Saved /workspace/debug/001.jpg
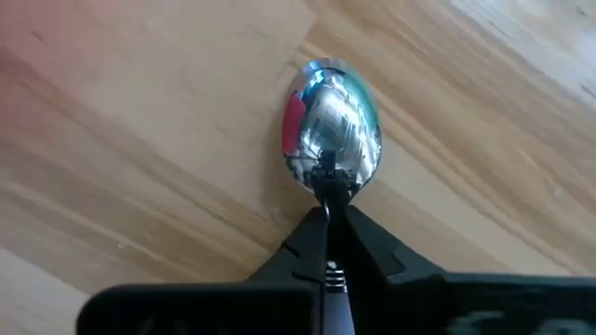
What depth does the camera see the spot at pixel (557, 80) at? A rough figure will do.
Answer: 12 centimetres.
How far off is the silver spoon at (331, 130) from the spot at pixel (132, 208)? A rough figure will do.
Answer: 7 centimetres or so.
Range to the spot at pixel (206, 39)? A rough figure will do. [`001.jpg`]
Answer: The spot at pixel (206, 39) sits about 11 centimetres away.
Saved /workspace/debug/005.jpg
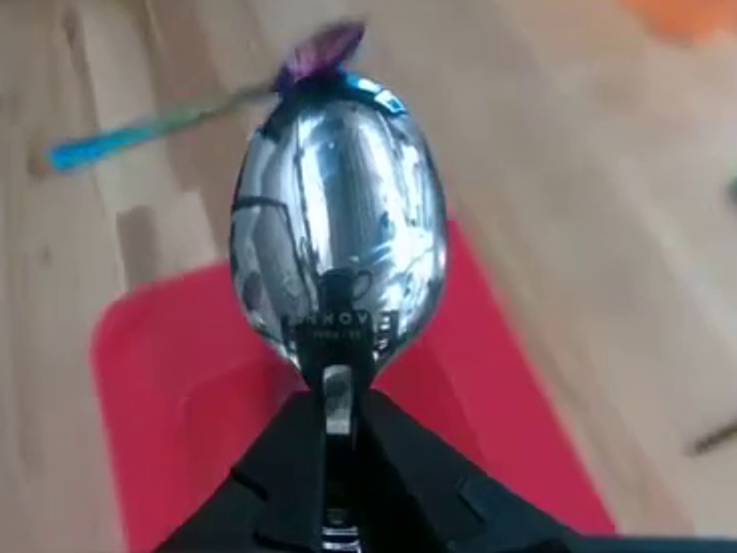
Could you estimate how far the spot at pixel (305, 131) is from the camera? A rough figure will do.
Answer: 11 centimetres or so.
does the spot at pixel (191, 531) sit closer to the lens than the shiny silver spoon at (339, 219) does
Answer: Yes
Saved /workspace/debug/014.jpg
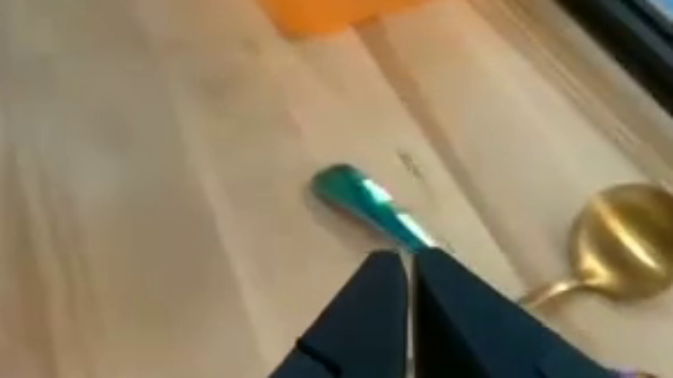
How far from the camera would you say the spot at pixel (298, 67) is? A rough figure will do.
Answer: Somewhere near 33 centimetres.
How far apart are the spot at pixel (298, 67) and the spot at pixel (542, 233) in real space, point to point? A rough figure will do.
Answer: Around 13 centimetres.
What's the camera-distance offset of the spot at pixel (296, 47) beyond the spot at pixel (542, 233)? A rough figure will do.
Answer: Roughly 7 centimetres farther from the camera.
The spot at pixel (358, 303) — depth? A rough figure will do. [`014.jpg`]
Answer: The depth is 9 centimetres.
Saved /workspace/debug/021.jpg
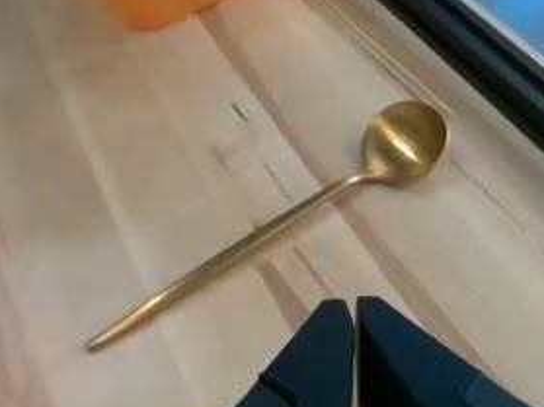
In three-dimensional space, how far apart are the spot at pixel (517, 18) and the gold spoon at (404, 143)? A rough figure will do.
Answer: About 167 centimetres apart.
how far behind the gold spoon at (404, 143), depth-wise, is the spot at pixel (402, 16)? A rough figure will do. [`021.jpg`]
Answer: Just about 7 centimetres.
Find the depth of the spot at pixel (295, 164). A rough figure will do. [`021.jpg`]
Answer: Around 29 centimetres.
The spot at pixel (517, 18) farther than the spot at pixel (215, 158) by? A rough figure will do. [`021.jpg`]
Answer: 144 centimetres.
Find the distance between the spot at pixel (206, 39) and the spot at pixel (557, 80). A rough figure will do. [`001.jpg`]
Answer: I'd say 14 centimetres.
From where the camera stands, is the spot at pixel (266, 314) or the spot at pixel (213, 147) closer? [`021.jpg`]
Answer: Closer: the spot at pixel (266, 314)
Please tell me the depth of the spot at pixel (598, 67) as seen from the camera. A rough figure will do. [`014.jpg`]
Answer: The camera is 32 centimetres from the spot at pixel (598, 67).
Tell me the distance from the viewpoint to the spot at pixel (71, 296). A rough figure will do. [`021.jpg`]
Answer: Around 26 centimetres.
